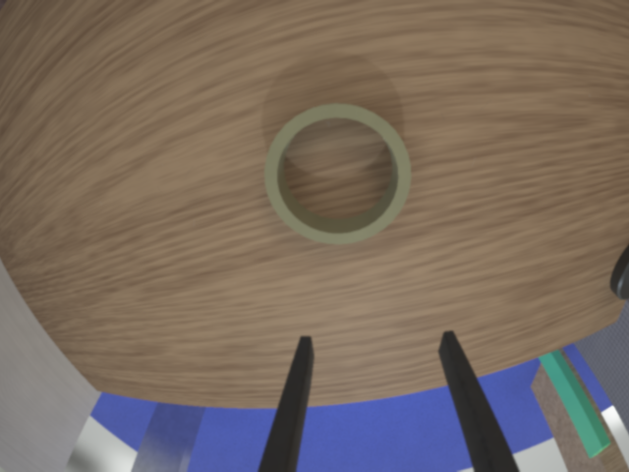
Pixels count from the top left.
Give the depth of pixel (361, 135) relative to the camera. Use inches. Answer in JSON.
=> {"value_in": 7.3}
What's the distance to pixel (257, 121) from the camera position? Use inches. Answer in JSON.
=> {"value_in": 7.3}
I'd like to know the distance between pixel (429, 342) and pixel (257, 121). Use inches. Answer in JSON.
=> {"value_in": 10.3}
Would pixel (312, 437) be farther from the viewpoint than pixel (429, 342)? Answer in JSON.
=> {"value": true}
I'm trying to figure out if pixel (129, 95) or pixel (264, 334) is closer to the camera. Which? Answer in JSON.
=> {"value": "pixel (129, 95)"}
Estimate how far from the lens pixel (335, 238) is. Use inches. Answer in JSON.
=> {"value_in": 7.7}
